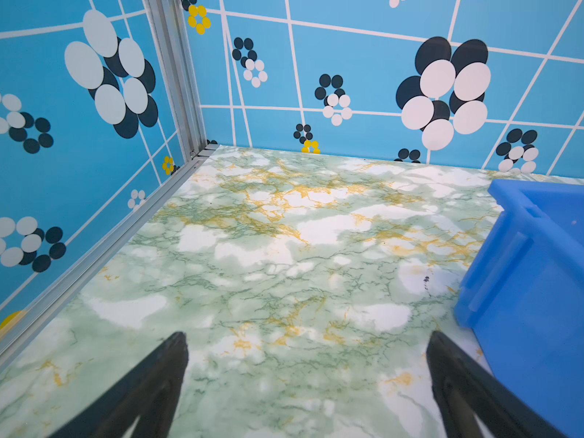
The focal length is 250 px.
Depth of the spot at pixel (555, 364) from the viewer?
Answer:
12.9 cm
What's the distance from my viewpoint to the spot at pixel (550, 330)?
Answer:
13.0 cm
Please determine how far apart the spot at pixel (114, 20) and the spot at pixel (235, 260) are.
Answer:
32.5 cm
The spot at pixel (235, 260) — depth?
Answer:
25.9 cm
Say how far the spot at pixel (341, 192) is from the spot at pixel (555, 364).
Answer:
25.7 cm
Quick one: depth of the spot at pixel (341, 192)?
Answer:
35.1 cm
